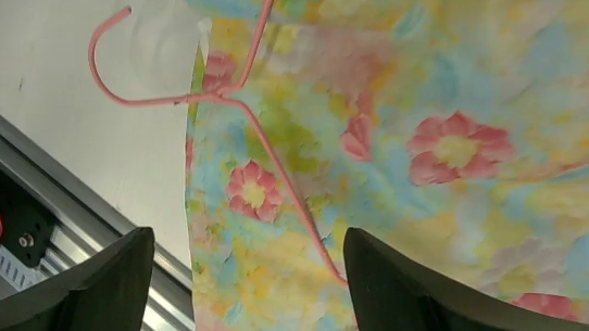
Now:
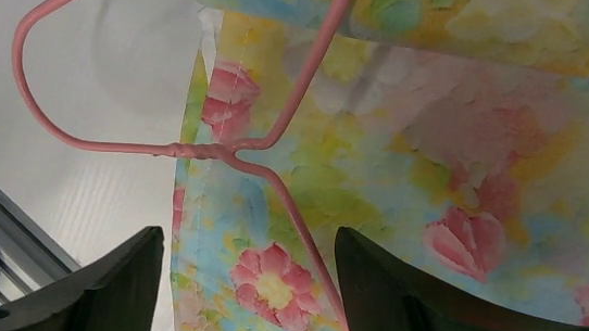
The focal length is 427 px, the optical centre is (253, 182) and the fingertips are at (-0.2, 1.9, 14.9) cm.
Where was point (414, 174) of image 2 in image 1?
[329, 105]
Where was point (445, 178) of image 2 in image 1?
[343, 102]
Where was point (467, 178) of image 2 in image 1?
[352, 98]
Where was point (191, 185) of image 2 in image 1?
[197, 133]
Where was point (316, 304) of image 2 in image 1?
[280, 195]
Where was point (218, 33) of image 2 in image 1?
[210, 33]
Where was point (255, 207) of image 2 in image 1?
[238, 140]
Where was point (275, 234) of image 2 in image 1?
[252, 154]
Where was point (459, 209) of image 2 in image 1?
[352, 119]
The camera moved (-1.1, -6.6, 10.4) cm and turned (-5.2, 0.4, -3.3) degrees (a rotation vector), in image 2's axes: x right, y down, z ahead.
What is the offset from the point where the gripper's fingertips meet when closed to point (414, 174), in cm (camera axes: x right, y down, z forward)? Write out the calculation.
In image 1: (329, 105)
Lens distortion: small
With the camera's turn undone = (329, 105) rotated by (5.2, -0.4, 3.3) degrees = (333, 69)
Shift in y = 69 - 174 = -105 px
Pixels from centre = 69 - 182 = -113 px
Depth = (focal length * move down - pixels from centre * move ahead) / shift = (427 * (-6.6) - (-113) * 10.4) / (-105) = (-2818.2 - (-1175.2)) / (-105) = -1643 / (-105) = 15.6 cm
Right of the camera = (x - centre x) * depth / focal length = (414 - 253) * 15.6 / 427 = 5.9 cm
Down from the camera = (y - centre y) * depth / focal length = (174 - 182) * 15.6 / 427 = -0.3 cm
Offset = (right, down, depth) - fingertips = (5.9, -0.3, 15.6) - (-0.2, 1.9, 14.9) = (6.1, -2.2, 0.7) cm
Is that point where the fingertips would close? no
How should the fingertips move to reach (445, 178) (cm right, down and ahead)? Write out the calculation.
In image 1: (343, 102)
Lens distortion: small
With the camera's turn undone = (343, 102) rotated by (5.2, -0.4, 3.3) degrees = (347, 67)
Shift in y = 67 - 178 = -111 px
Pixels from centre = 67 - 182 = -115 px
Depth = (focal length * move down - pixels from centre * move ahead) / shift = (427 * (-6.6) - (-115) * 10.4) / (-111) = (-2818.2 - (-1196)) / (-111) = -1622.2 / (-111) = 14.6 cm
Right of the camera = (x - centre x) * depth / focal length = (445 - 253) * 14.6 / 427 = 6.6 cm
Down from the camera = (y - centre y) * depth / focal length = (178 - 182) * 14.6 / 427 = -0.1 cm
Offset = (right, down, depth) - fingertips = (6.6, -0.1, 14.6) - (-0.2, 1.9, 14.9) = (6.8, -2.0, -0.3) cm
Is that point where the fingertips would close? no
